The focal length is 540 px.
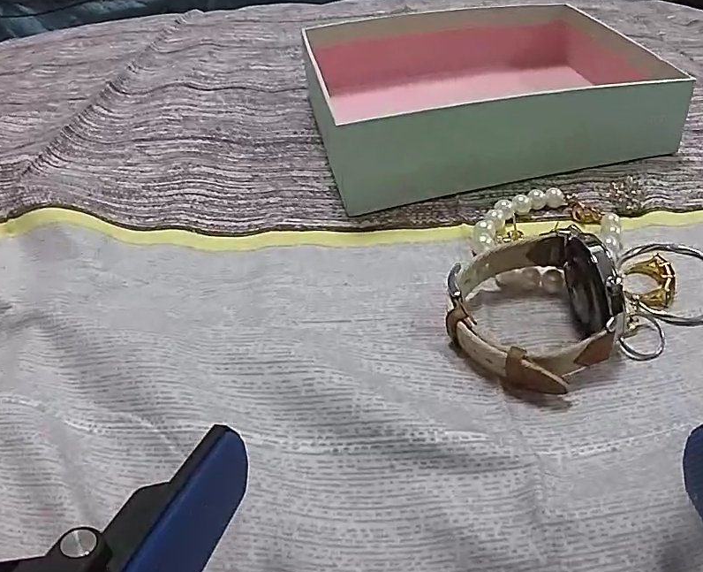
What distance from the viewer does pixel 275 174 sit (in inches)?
11.28

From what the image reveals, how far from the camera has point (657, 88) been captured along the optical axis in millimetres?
236

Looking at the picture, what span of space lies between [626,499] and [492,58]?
32.4 cm

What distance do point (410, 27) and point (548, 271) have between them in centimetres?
21.8

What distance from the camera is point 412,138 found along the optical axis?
23.3cm

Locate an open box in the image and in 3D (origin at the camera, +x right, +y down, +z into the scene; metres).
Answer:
(508, 143), at (0.073, -0.068, 0.244)

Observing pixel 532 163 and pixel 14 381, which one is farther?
pixel 532 163

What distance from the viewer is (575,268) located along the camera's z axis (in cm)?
18.5

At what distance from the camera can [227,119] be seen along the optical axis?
33.0cm

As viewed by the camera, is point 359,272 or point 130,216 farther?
point 130,216

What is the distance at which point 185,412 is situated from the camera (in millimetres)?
167

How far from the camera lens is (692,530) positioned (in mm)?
120

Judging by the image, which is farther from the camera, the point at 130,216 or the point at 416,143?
the point at 130,216

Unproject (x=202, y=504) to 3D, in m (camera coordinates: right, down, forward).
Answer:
(-0.029, 0.040, 0.094)

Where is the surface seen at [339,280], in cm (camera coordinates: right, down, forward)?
(-0.5, -0.2, 22.0)

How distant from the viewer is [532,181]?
0.863 feet

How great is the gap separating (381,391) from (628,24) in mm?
455

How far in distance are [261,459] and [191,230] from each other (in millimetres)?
132

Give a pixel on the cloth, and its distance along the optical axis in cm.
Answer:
[375, 541], 13.7 cm
